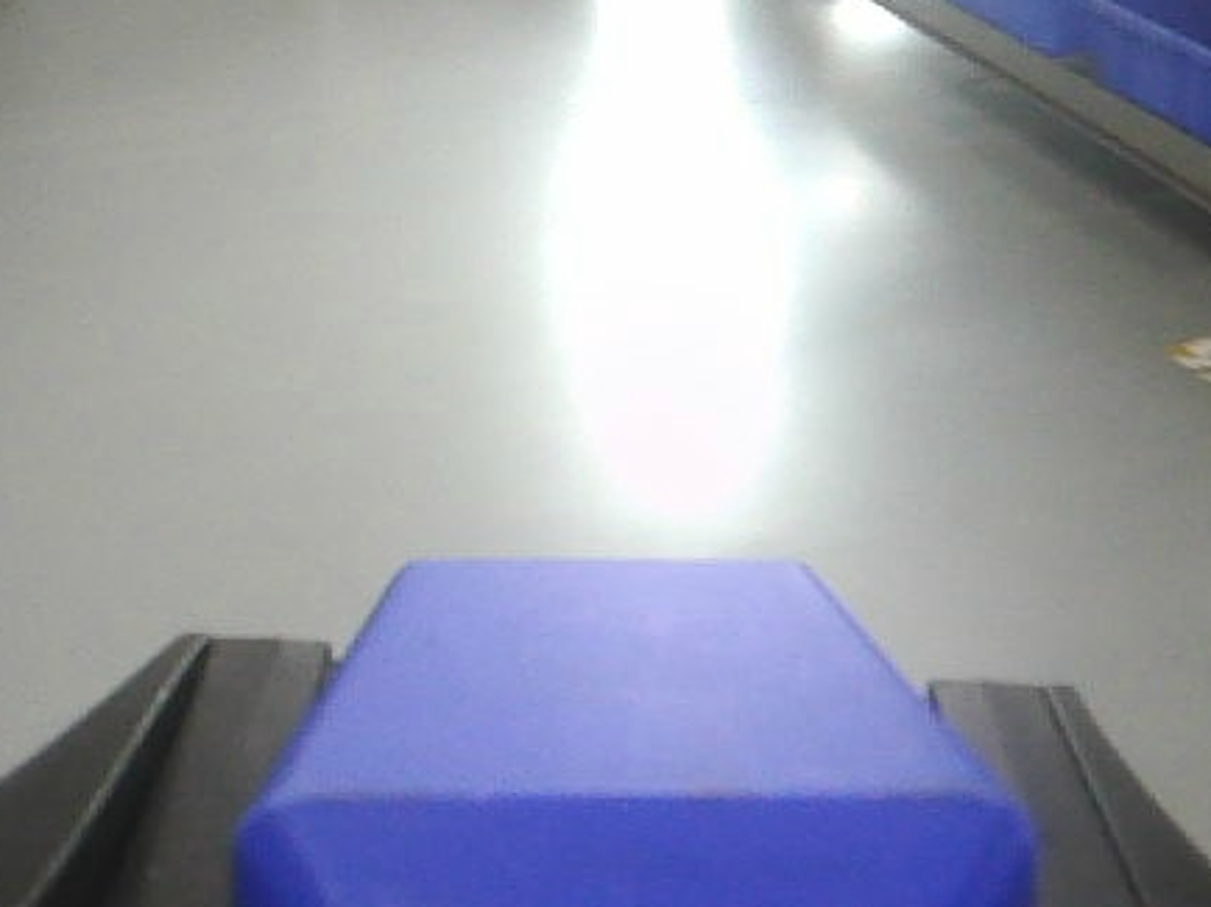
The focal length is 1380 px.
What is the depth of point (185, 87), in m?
2.945
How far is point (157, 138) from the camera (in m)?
2.715
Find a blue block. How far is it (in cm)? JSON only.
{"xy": [618, 852], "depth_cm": 7.7}
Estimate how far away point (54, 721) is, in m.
1.444
